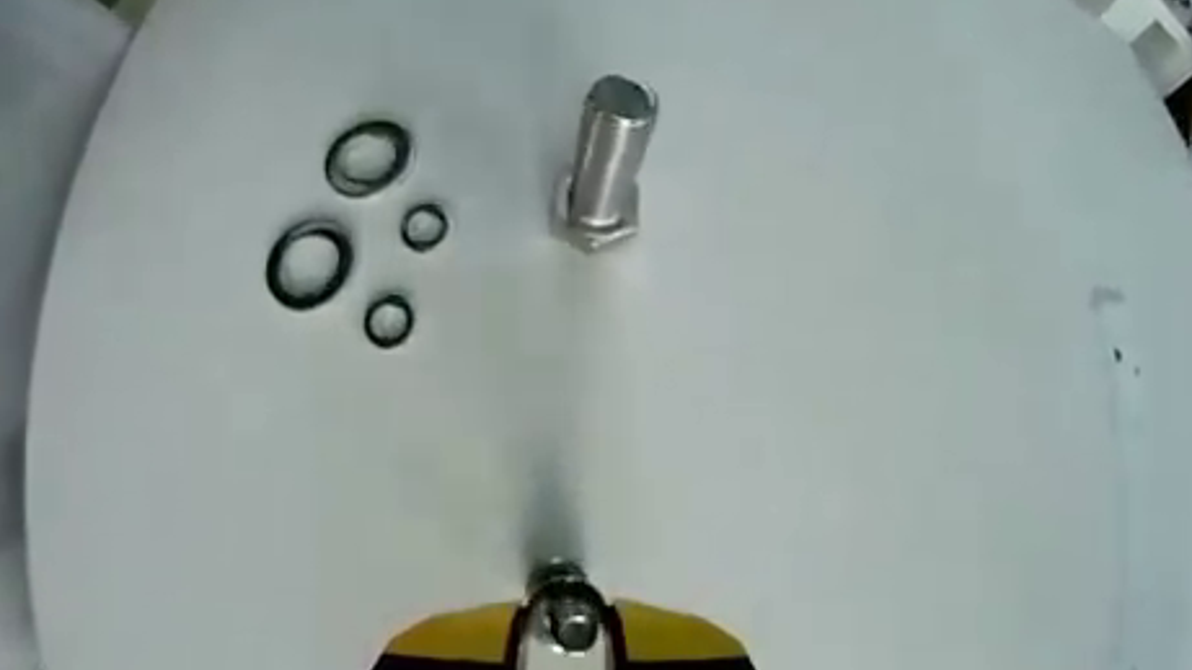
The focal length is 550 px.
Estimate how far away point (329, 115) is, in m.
0.198
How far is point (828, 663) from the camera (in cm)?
15.8
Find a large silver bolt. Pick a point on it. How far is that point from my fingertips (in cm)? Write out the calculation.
Where the fingertips would meet: pixel (563, 617), depth ≈ 12.5 cm
Large silver bolt: pixel (608, 164), depth ≈ 14.5 cm
Forward = object depth − fingertip depth = 14.5 − 12.5 = 2.0 cm
Right of the fingertips ≈ 1.3 cm
Down from the fingertips ≈ -11.8 cm
Distance = √(forward² + right² + down²) = √(2.0² + 1.3² + (-11.8)²) = 12.0 cm
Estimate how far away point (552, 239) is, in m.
0.189
